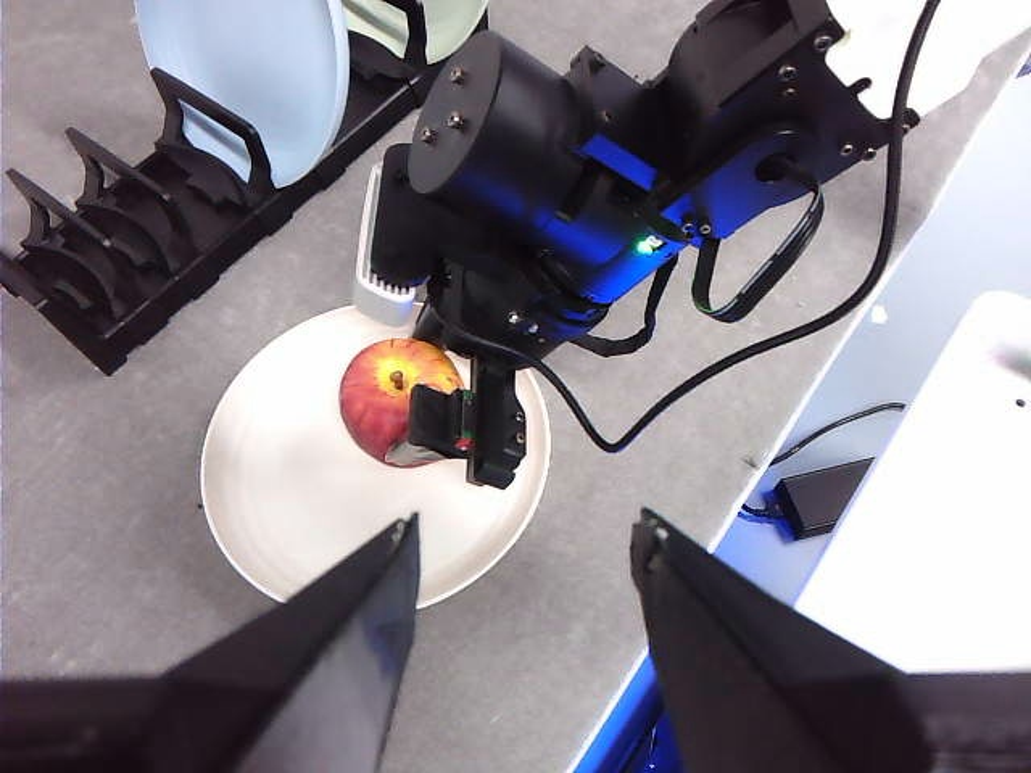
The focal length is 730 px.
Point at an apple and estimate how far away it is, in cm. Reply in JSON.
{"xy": [377, 382], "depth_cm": 33.6}
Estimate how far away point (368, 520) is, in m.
0.425
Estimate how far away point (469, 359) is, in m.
0.336
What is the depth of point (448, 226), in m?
0.272
